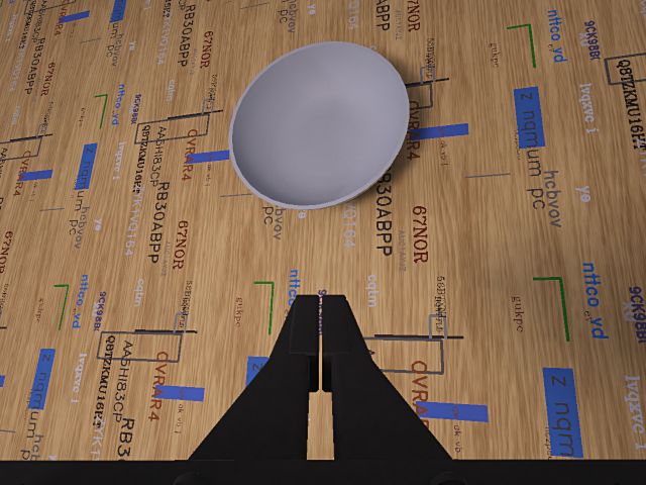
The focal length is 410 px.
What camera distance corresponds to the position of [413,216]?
30.6 cm

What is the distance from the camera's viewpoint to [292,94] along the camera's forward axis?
0.35 metres

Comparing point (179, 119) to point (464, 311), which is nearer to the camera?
point (464, 311)

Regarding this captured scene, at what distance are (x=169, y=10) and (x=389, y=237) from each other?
0.35 meters

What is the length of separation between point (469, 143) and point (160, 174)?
272 millimetres

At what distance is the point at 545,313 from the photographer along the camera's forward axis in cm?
26.5

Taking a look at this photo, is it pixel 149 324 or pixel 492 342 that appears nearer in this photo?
pixel 492 342

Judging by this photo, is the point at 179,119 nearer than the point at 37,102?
Yes

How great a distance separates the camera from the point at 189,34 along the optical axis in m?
0.42

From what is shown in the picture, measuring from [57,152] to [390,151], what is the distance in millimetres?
352

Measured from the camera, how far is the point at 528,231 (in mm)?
281

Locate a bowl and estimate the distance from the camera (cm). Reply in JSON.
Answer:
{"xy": [319, 125], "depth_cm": 34.5}

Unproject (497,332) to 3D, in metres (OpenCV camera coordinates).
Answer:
(0.115, 0.059, 0.269)

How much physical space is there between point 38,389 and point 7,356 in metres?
0.05

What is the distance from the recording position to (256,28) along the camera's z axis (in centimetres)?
39.9

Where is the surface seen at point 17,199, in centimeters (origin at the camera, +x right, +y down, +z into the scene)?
(-31.7, -4.4, 42.4)

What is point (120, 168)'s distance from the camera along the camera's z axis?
0.40m

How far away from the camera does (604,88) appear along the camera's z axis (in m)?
0.29
